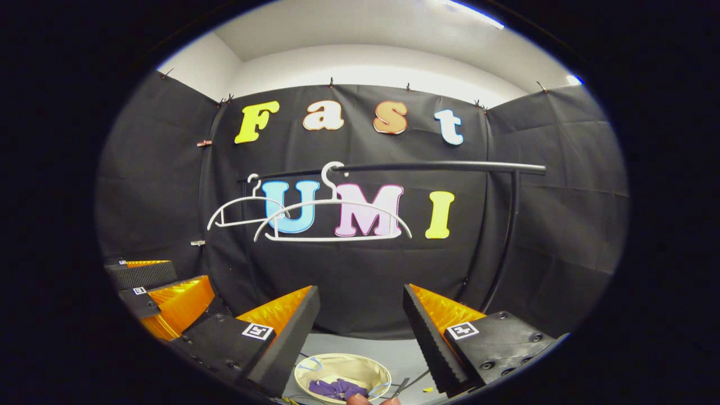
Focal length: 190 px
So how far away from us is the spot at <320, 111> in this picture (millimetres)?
Depth: 886 millimeters.
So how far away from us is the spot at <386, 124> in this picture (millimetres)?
Depth: 921 millimeters.
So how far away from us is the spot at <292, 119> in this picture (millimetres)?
Depth: 869 millimeters.
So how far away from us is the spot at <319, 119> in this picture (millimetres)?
Depth: 888 millimeters.
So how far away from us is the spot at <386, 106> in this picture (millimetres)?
Depth: 911 millimeters.
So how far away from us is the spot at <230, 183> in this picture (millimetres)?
Depth: 857 millimeters.
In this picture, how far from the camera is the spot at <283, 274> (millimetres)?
The depth is 937 millimeters.
